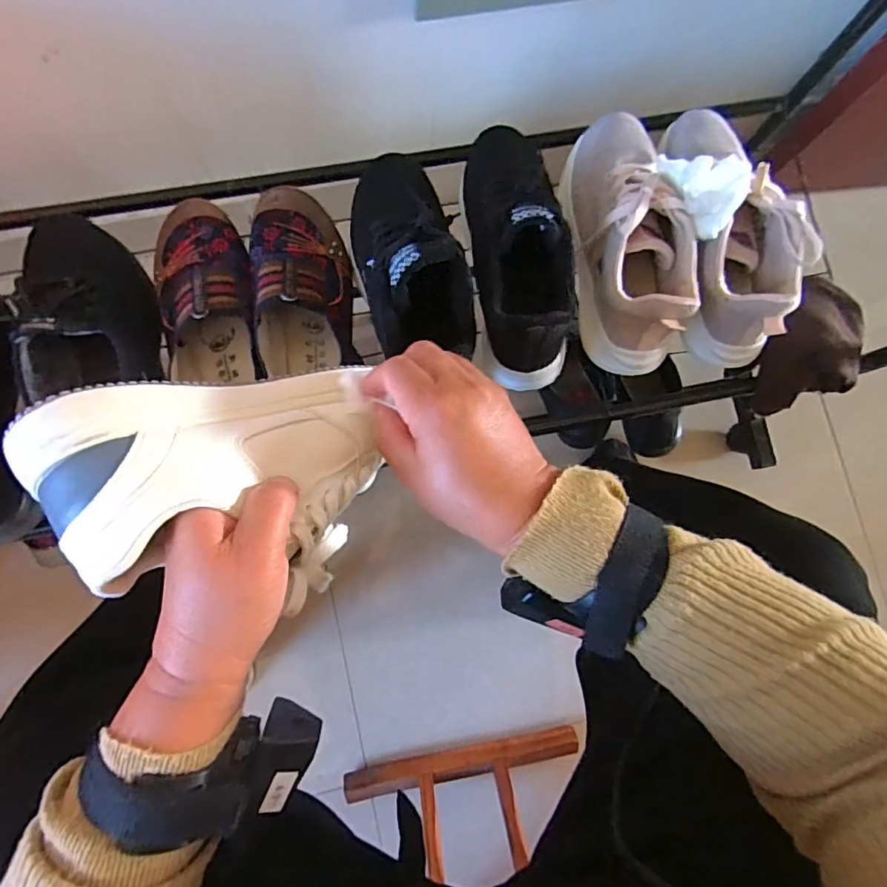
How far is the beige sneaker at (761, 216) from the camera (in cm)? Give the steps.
Edge pixels: (708, 109), (746, 364)
Physical span across the line of sight ≈ 23.5 cm
Span in pixels = √((746 - 708)² + (364 - 109)²) = 258 px
Focal length ≈ 540 px
Depth = focal length · physical span / span in pixels = 540 · 23.5 / 258 = 49.2 cm
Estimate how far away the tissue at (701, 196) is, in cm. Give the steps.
Edge pixels: (656, 169), (752, 169)
Physical span across the line of sight ≈ 7.9 cm
Span in pixels = 752 - 656 = 96 px
Depth = focal length · physical span / span in pixels = 540 · 7.9 / 96 = 44.4 cm
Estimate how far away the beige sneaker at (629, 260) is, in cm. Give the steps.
Edge pixels: (610, 113), (649, 373)
Physical span across the line of sight ≈ 23.7 cm
Span in pixels = √((649 - 610)² + (373 - 113)²) = 263 px
Depth = focal length · physical span / span in pixels = 540 · 23.7 / 263 = 48.7 cm
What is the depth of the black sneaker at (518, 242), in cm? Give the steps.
Edge pixels: (498, 125), (543, 388)
Physical span across the line of sight ≈ 22.8 cm
Span in pixels = √((543 - 498)² + (388 - 125)²) = 267 px
Depth = focal length · physical span / span in pixels = 540 · 22.8 / 267 = 46.1 cm
